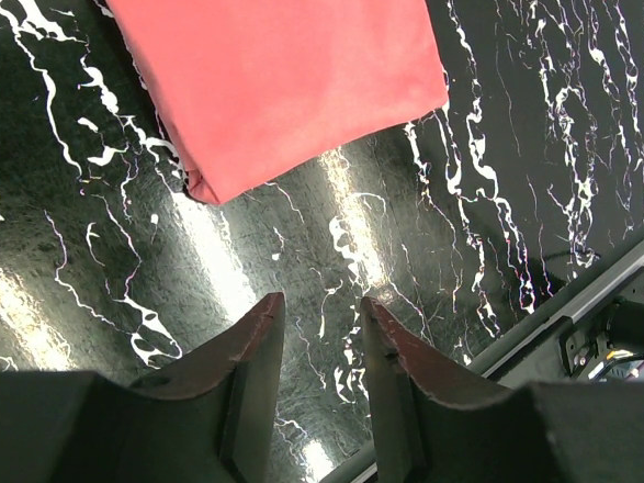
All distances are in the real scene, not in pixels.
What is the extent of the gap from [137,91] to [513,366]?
0.45 m

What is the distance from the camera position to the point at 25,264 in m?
0.25

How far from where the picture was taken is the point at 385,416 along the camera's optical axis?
0.10 meters

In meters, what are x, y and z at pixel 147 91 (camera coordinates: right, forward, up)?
(-0.111, 0.275, 0.096)

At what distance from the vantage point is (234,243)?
0.31 metres

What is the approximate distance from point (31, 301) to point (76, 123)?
110 millimetres

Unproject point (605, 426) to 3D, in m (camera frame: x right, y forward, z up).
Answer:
(0.021, 0.032, -0.014)

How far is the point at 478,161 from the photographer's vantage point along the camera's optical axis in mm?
416

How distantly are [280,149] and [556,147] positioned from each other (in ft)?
1.13

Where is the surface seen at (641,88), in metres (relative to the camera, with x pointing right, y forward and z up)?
(0.407, 0.537, 0.195)

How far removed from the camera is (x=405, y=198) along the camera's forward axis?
0.38 m

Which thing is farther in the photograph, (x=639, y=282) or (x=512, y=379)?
(x=639, y=282)

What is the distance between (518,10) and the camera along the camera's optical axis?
42.3 cm

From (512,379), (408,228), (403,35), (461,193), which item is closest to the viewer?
(403,35)

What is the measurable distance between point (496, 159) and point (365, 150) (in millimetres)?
156

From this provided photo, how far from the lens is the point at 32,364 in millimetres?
258

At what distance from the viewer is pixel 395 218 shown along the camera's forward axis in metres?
0.38

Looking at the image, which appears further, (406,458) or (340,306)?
(340,306)

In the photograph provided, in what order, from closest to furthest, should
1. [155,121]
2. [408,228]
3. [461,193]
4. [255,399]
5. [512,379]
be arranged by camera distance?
1. [255,399]
2. [155,121]
3. [408,228]
4. [461,193]
5. [512,379]

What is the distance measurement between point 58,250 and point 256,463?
21.8cm

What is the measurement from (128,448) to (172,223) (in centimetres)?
25.9

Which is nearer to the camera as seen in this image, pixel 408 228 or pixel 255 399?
pixel 255 399

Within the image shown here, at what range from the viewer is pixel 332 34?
29.8 cm
